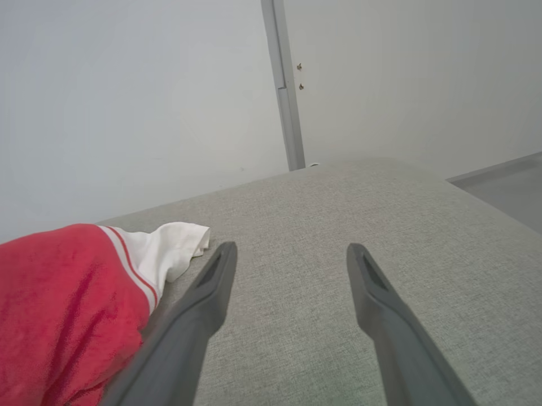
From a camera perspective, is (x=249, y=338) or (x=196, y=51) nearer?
(x=249, y=338)

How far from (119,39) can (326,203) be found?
402mm

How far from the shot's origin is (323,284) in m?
0.210

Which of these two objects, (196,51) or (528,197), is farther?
(528,197)

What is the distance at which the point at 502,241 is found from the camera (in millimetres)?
215

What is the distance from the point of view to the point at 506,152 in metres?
0.811

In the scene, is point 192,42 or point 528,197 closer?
point 192,42

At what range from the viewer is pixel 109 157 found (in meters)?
0.497

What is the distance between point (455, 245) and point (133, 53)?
19.80 inches

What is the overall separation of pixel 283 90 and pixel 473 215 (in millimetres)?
424

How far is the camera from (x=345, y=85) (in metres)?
0.602

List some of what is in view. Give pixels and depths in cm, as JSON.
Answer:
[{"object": "garment", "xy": [40, 292], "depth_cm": 15.7}, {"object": "pale wall", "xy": [97, 85], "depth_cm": 44.7}, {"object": "counter", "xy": [379, 214], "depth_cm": 27.5}]

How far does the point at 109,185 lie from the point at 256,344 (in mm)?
455

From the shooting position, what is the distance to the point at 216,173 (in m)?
0.559

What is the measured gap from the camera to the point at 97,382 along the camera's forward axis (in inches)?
6.30

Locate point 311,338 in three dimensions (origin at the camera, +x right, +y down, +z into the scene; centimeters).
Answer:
(2.6, 8.6, 17.7)

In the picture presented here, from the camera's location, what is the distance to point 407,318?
0.228 feet

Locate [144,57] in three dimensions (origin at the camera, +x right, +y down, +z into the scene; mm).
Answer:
(-200, -229, 447)
